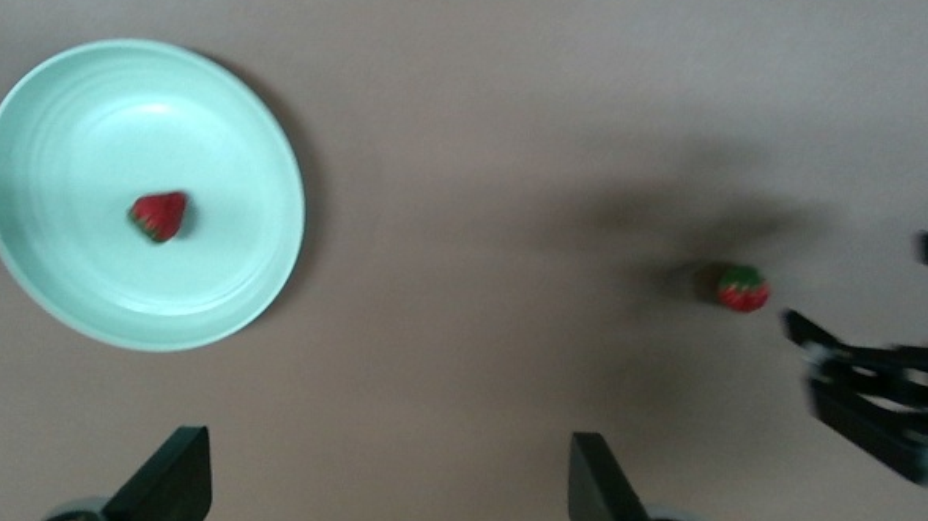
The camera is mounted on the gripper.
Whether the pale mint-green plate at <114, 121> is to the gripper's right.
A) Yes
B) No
B
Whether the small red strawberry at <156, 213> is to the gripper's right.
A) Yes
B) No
B
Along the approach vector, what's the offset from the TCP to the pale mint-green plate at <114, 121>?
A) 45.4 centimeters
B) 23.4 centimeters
B
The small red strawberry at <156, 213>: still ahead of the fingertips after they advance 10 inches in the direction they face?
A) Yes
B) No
B
